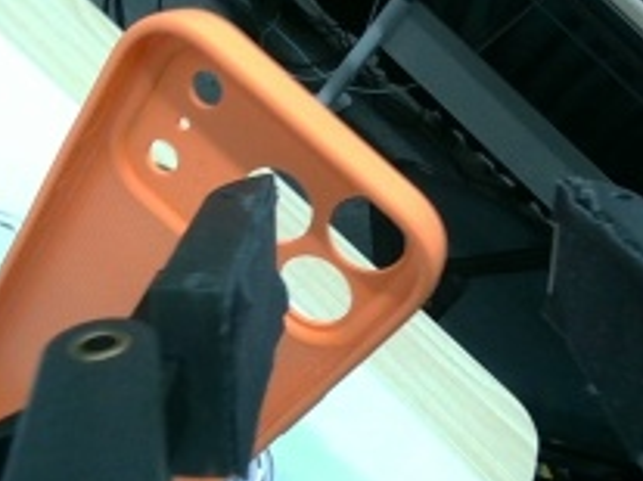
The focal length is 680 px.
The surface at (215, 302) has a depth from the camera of 72 millimeters.
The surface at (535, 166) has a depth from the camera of 1552 millimeters.
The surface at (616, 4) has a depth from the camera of 861 millimeters.
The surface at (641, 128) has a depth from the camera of 1653 millimeters.
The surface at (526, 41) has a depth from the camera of 1654 millimeters.
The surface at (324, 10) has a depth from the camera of 1887 millimeters.
